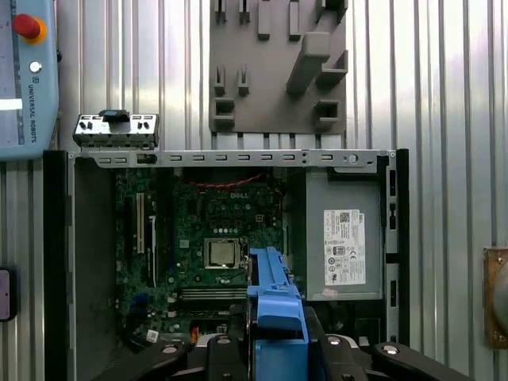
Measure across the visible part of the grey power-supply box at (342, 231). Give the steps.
Actual span: about 13.5 cm
Edges: (341, 168), (345, 299)
Span in pixels = sqrt((345 - 341)^2 + (299 - 168)^2) = 131 px
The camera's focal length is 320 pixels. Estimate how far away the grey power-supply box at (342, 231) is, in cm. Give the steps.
Distance = focal length * actual span / span in pixels = 320 * 13.5 / 131 = 33.0 cm
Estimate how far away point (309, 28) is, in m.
0.472
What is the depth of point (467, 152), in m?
0.491
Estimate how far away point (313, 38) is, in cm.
33.6
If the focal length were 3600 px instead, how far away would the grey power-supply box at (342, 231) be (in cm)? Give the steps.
Distance = focal length * actual span / span in pixels = 3600 * 13.5 / 131 = 371.0 cm
